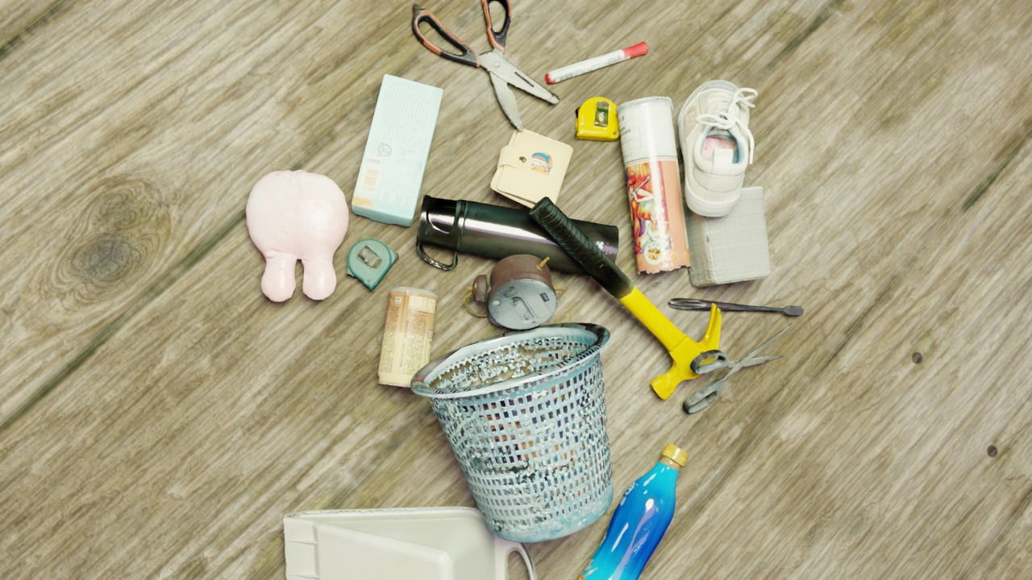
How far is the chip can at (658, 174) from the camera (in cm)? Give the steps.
Edges: (643, 97), (662, 272)
Actual span parallel to the image plane ≈ 22.2 cm
Apparent span = sqrt((662 - 643)^2 + (272 - 97)^2) = 176 px
Focal length ≈ 740 px
Depth = focal length * actual span / apparent span = 740 * 22.2 / 176 = 93.3 cm
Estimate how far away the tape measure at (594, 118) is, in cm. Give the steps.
Edges: (597, 96), (597, 140)
Actual span parallel to the image plane ≈ 5.8 cm
Apparent span = 140 - 96 = 44 px
Depth = focal length * actual span / apparent span = 740 * 5.8 / 44 = 97.5 cm
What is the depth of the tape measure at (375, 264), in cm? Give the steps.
Edges: (382, 242), (355, 278)
Actual span parallel to the image plane ≈ 5.5 cm
Apparent span = sqrt((382 - 355)^2 + (278 - 242)^2) = 45 px
Depth = focal length * actual span / apparent span = 740 * 5.5 / 45 = 90.4 cm
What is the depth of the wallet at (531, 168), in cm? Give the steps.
Edges: (542, 135), (518, 203)
Actual span parallel to the image plane ≈ 9.0 cm
Apparent span = sqrt((542 - 518)^2 + (203 - 135)^2) = 72 px
Depth = focal length * actual span / apparent span = 740 * 9.0 / 72 = 92.5 cm
